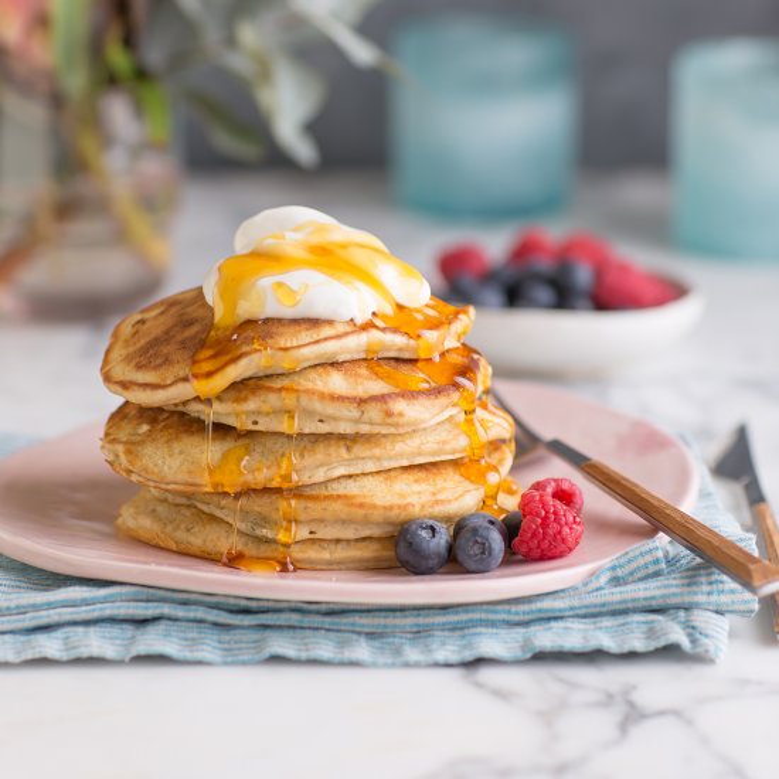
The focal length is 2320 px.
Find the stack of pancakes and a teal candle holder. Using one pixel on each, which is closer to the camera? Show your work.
Stack of pancakes: pixel (298, 434), depth: about 64.0 cm
Teal candle holder: pixel (482, 116), depth: about 105.3 cm
Comparison: 64.0 < 105.3
Closer: stack of pancakes
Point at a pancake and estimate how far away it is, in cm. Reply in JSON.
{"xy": [272, 452], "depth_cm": 63.9}
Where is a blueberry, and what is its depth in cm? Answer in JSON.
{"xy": [479, 292], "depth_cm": 85.4}
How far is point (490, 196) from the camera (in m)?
1.078
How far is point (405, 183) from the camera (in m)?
1.099
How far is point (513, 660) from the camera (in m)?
0.622
